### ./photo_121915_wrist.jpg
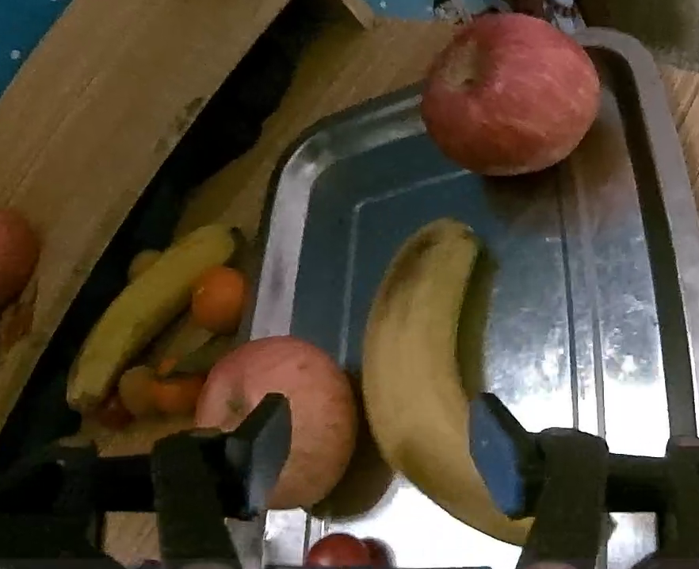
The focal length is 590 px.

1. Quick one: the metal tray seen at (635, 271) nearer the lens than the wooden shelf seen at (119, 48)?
yes
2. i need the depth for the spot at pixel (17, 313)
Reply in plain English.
The depth of the spot at pixel (17, 313) is 32.6 cm.
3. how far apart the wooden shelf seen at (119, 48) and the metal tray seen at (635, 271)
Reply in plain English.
In the real scene, the wooden shelf seen at (119, 48) and the metal tray seen at (635, 271) are separated by 34.8 cm, point to point.
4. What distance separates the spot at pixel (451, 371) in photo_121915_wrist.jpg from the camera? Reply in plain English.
The camera is separated from the spot at pixel (451, 371) in photo_121915_wrist.jpg by 19.6 cm.
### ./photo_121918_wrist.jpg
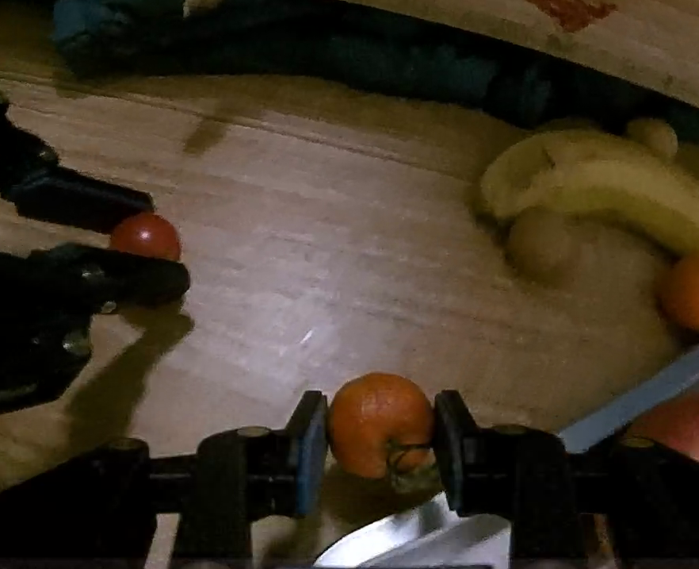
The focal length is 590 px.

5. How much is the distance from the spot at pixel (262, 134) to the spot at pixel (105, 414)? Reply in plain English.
Measured in 3D, the distance from the spot at pixel (262, 134) to the spot at pixel (105, 414) is 13.7 cm.
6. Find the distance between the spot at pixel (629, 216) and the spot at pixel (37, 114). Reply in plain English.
The spot at pixel (629, 216) and the spot at pixel (37, 114) are 28.1 cm apart.
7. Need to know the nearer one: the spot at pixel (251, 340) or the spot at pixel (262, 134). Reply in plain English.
Of the spot at pixel (251, 340) and the spot at pixel (262, 134), nearest the camera position is the spot at pixel (251, 340).
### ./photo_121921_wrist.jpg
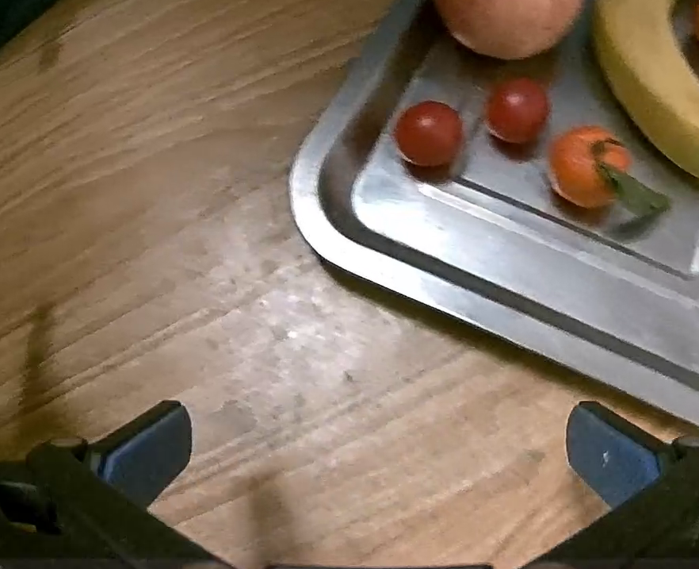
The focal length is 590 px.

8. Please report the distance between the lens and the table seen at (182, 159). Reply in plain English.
The range from the camera to the table seen at (182, 159) is 23.5 cm.
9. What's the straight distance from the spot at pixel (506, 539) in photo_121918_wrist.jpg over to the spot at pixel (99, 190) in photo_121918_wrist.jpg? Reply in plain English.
Measured point to point, the spot at pixel (506, 539) in photo_121918_wrist.jpg and the spot at pixel (99, 190) in photo_121918_wrist.jpg are 18.2 cm apart.
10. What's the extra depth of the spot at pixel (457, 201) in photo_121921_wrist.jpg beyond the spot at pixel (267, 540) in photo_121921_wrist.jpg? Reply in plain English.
The depth of the spot at pixel (457, 201) in photo_121921_wrist.jpg minus the depth of the spot at pixel (267, 540) in photo_121921_wrist.jpg comes out to 3.2 cm.
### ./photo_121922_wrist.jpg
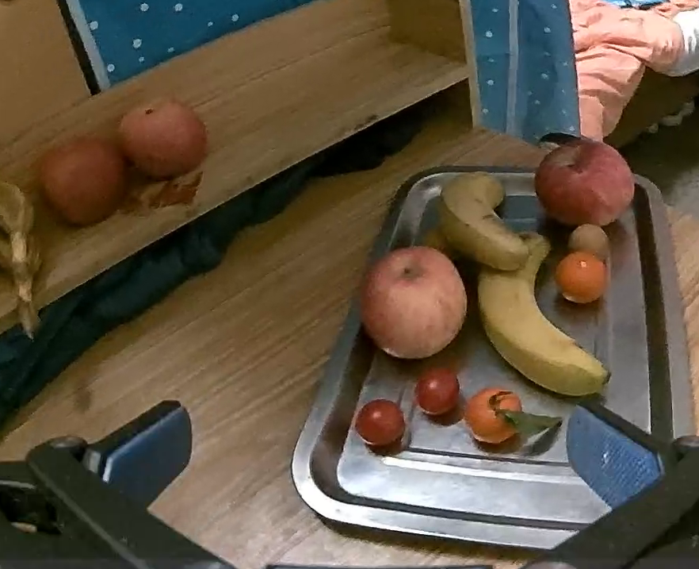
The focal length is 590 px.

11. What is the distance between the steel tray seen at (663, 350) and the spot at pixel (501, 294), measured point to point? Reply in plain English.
The distance separating the steel tray seen at (663, 350) and the spot at pixel (501, 294) is roughly 10.2 cm.
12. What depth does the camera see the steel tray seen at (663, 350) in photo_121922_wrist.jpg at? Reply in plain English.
The camera depth at the steel tray seen at (663, 350) in photo_121922_wrist.jpg is 29.7 cm.
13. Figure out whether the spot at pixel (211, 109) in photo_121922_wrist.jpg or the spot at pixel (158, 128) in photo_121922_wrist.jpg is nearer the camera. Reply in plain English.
The spot at pixel (158, 128) in photo_121922_wrist.jpg and the spot at pixel (211, 109) in photo_121922_wrist.jpg differ in depth, and the closer of them is the spot at pixel (158, 128) in photo_121922_wrist.jpg.
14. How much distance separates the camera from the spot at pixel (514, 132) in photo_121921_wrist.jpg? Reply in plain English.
The camera sees the spot at pixel (514, 132) in photo_121921_wrist.jpg at a depth of 20.6 cm.
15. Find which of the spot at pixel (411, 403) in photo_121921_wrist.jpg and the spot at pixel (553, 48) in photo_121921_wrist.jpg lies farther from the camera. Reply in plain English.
Comparing the spot at pixel (411, 403) in photo_121921_wrist.jpg with the spot at pixel (553, 48) in photo_121921_wrist.jpg, the object at greater depth is the spot at pixel (553, 48) in photo_121921_wrist.jpg.
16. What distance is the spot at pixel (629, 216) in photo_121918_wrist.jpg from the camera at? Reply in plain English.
From the lens, the spot at pixel (629, 216) in photo_121918_wrist.jpg is about 23.1 cm away.
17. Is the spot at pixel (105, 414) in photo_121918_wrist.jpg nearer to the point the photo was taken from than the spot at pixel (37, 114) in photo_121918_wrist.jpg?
yes
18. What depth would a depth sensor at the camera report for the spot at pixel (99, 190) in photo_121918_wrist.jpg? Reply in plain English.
The spot at pixel (99, 190) in photo_121918_wrist.jpg lies at roughly 18.5 cm from the camera.
